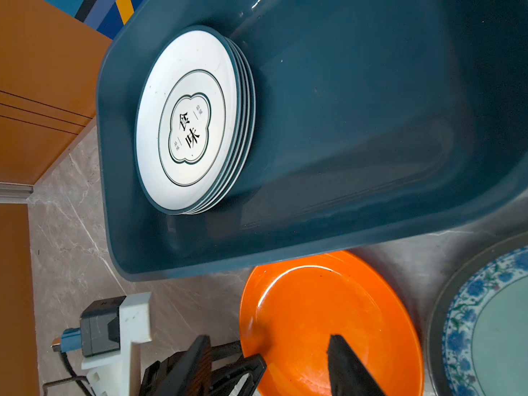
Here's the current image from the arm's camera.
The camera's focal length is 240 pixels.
Operator: How much do the fingers need to go left or right to get in line with the orange plate at pixel (314, 297)? (in centimetres) Format: JSON Positive means right.
Robot: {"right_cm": 4.1}
Operator: How much do the fingers need to go left or right to get in line with the blue flower plate at pixel (525, 339)? (in centimetres) Format: JSON Positive means right.
Robot: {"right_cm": 15.3}
Operator: how far do the fingers have to go forward to get to the orange plate at pixel (314, 297)
(in centimetres) Format: JSON
Robot: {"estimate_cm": 9.2}
